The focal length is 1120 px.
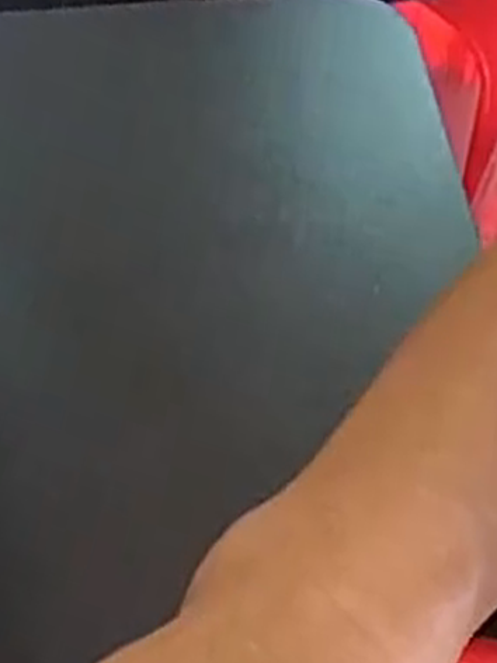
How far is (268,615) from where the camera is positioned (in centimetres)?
19.1

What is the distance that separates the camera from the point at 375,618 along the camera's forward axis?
195mm

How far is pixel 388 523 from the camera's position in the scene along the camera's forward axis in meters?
0.210

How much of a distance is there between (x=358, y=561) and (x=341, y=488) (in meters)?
0.021

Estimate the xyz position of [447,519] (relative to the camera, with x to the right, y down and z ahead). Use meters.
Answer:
(0.038, 0.035, 0.216)

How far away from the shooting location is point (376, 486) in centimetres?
21.9

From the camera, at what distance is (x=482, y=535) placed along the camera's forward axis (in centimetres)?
21.9

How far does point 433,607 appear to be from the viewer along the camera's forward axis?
203mm

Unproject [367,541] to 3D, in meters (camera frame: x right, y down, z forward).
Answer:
(0.021, 0.037, 0.205)

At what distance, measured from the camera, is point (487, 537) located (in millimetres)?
221

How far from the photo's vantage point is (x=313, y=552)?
20.4cm

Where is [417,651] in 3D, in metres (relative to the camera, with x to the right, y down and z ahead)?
(0.029, 0.054, 0.196)

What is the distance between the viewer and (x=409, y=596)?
20.1cm
